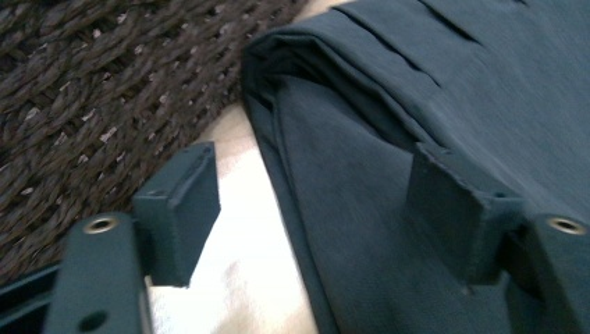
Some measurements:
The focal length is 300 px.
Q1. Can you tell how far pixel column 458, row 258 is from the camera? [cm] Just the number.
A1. 8.1

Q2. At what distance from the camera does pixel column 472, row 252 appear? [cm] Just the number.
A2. 7.6

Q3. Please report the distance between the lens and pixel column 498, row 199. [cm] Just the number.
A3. 7.1

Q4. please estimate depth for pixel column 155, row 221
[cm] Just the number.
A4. 7.3

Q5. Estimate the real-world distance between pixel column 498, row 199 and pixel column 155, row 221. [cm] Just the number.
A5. 8.2

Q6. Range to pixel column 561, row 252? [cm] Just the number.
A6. 6.0

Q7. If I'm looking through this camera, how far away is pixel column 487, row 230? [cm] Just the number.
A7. 7.3

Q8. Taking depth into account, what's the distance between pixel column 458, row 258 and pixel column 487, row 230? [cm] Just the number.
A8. 1.3

